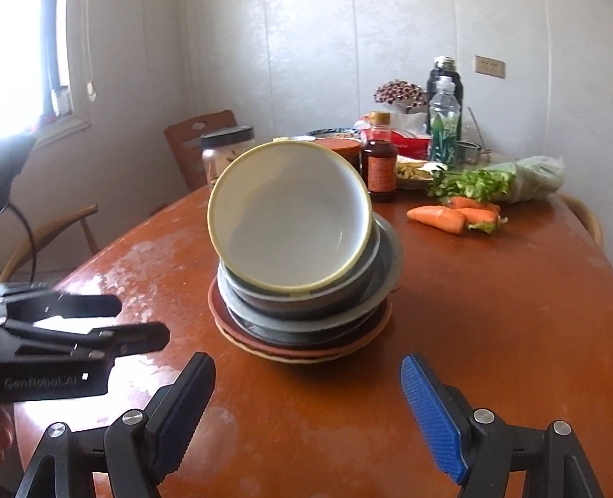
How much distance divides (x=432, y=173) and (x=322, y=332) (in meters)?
0.400

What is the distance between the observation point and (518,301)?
0.836ft

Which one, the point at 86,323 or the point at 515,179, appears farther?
the point at 515,179

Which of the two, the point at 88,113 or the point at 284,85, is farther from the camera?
the point at 284,85

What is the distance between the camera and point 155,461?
0.055 meters

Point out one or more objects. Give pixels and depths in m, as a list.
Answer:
- tabletop (506,333): 0.222 m
- grey dishes (306,305): 0.182 m
- red plate (229,328): 0.210 m
- cream bowl (291,224): 0.215 m

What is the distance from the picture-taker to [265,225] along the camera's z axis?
8.33 inches

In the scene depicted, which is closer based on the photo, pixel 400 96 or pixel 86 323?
pixel 86 323

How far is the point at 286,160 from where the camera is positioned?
8.55 inches

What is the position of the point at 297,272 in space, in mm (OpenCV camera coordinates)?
(-6, 16, 196)

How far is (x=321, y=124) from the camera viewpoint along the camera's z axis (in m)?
1.217

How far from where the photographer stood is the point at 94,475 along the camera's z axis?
123mm

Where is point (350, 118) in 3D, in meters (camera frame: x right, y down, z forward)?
(0.182, -0.559, 1.157)

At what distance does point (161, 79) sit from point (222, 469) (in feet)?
5.036

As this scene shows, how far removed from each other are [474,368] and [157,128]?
1.482 m

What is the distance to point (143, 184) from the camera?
1.198 meters

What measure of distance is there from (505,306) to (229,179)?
288 mm

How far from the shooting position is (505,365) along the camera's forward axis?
0.630 feet
